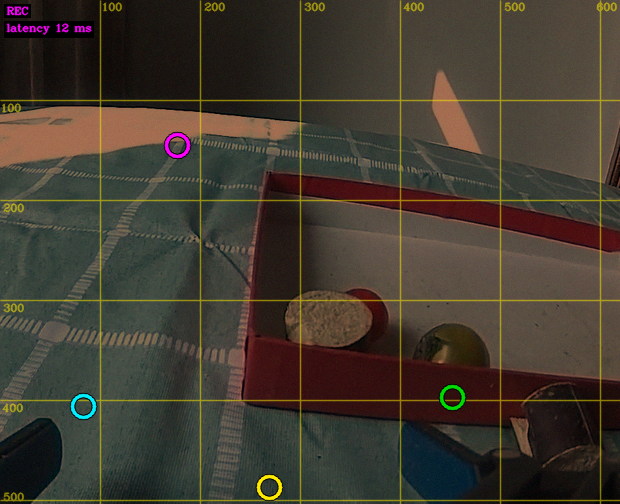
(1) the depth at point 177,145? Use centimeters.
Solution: Approx. 47.4 cm.
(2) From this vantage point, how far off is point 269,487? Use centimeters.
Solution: Approx. 15.8 cm.
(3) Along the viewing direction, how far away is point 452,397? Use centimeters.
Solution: Approx. 18.9 cm.
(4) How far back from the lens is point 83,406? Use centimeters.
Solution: Approx. 17.4 cm.
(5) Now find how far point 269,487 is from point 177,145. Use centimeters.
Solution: Approx. 38.2 cm.
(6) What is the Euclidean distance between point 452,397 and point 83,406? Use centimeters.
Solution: Approx. 14.2 cm.
